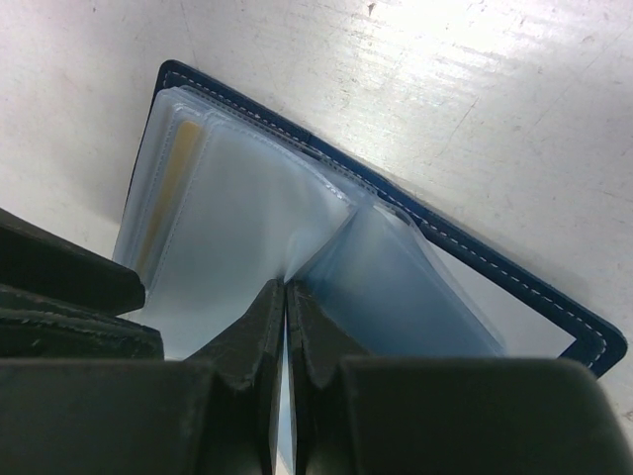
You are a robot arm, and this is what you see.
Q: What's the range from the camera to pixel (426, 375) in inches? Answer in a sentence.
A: That's 1.3in.
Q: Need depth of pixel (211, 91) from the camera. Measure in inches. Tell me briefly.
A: Somewhere near 5.7in.
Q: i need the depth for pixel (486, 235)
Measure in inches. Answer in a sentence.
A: It's 4.9in away.
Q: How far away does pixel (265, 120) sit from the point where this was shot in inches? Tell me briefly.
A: Depth: 5.5in.
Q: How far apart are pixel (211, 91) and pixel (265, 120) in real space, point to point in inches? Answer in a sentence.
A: My estimate is 0.9in.
